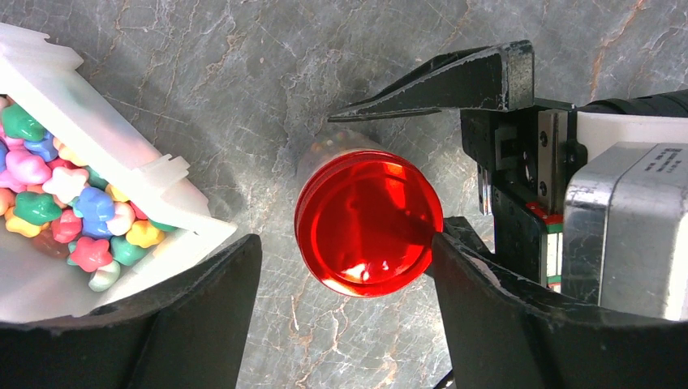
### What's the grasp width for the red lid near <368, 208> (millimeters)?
61 mm

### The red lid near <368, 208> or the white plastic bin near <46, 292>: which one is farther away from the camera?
the white plastic bin

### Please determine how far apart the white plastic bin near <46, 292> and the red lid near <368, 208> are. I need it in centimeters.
22 cm

